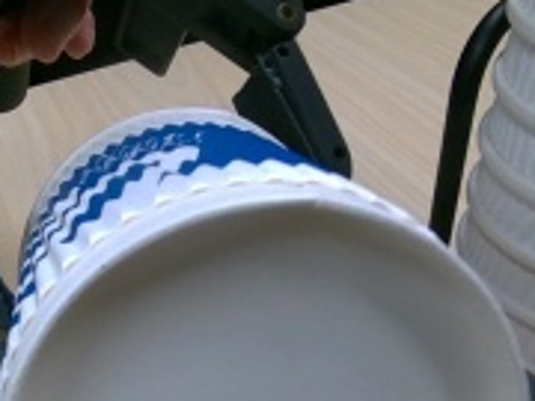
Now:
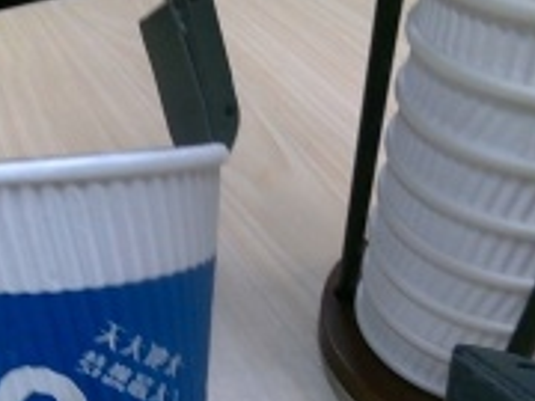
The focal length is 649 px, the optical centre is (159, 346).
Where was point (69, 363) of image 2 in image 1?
moved
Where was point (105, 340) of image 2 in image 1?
moved
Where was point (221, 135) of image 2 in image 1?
moved
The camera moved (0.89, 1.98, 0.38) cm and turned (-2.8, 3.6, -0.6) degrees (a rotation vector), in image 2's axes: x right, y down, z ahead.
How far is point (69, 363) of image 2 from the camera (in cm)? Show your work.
Same point in image 1: it moved, so can't triangulate
Depth by eye: about 13.2 cm
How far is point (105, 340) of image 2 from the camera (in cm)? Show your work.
Same point in image 1: it moved, so can't triangulate
Depth by eye: about 13.1 cm
